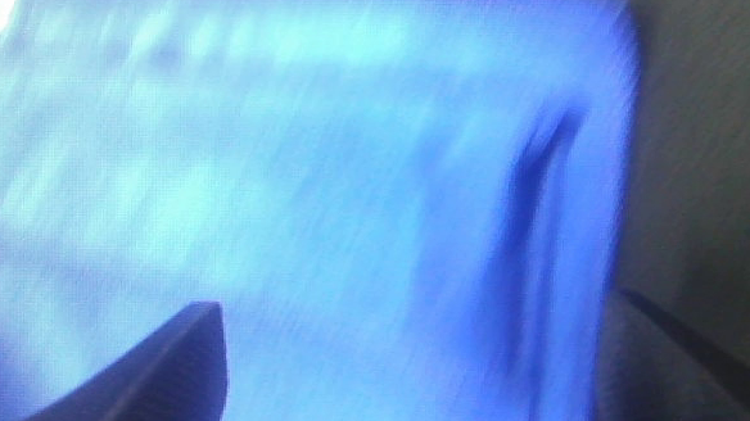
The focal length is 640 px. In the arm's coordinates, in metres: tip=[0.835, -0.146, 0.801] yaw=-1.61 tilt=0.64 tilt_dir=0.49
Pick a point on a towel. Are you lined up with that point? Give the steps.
Towel: at (316, 213)
Where the gripper would land, going straight down: (465, 330)
Gap right in the image ≈ -0.043 m
Gap up in the image ≈ 0.031 m
Image right, in the arm's axes = (cos(yaw), sin(yaw)) = (cos(-1.61), sin(-1.61)) = (-0.039, -0.999)
Image up, in the arm's axes = (-sin(yaw), cos(yaw)) = (0.999, -0.039)
Move = gap right × image right + gap up × image up = -0.043 × (-0.039, -0.999) + 0.031 × (0.999, -0.039) = (0.033, 0.042) m
Target = tip + move = (0.835, -0.146) + (0.033, 0.042) = (0.868, -0.104) m
Length of the move = √(0.033² + 0.042²) = 0.053 m
Lined up (within 0.02 m)? 0.053 ≥ 0.02, so no
